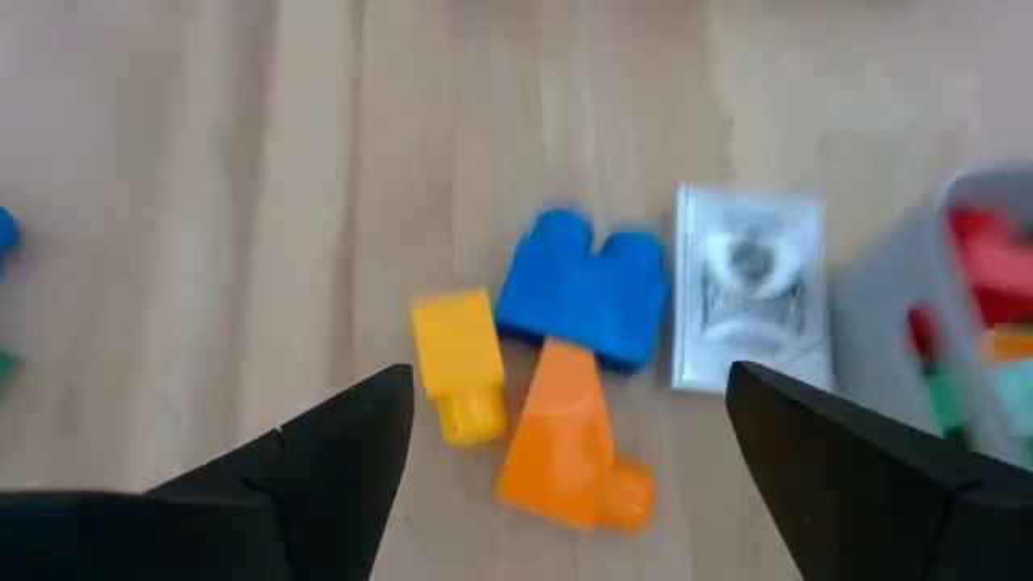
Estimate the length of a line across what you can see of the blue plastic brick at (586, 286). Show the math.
Physical size ≈ 6.3 cm
Edge pixels: (512, 262), (662, 312)
Size in pixels = √((662 - 512)² + (312 - 262)²) = 158 px
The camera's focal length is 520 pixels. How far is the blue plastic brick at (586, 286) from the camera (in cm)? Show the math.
Depth = focal length × physical size / size in pixels = 520 × 6.3 / 158 = 20.7 cm
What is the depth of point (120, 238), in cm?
24.6
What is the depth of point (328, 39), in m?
0.280
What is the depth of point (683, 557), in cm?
21.1
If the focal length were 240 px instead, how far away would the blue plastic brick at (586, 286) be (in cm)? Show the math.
Depth = focal length × physical size / size in pixels = 240 × 6.3 / 158 = 9.6 cm
